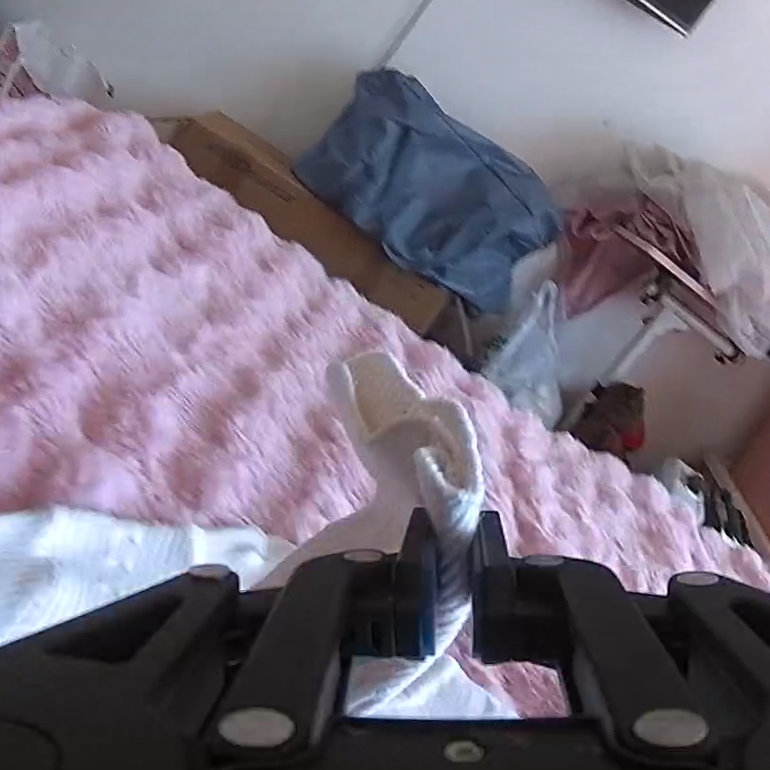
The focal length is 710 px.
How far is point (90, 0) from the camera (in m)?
1.429
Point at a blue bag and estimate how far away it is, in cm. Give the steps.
Position in the image: (449, 205)
Edge pixels: (338, 119), (518, 259)
Size in pixels = √((518 - 338)² + (259 - 119)²) = 228 px
Real size ≈ 47.4 cm
Distance from the camera = focal length × real size / size in pixels = 710 × 47.4 / 228 = 147.6 cm
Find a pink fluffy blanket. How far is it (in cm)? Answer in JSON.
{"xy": [12, 307], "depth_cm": 38.9}
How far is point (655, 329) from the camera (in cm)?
149.6
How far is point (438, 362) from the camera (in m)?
0.808
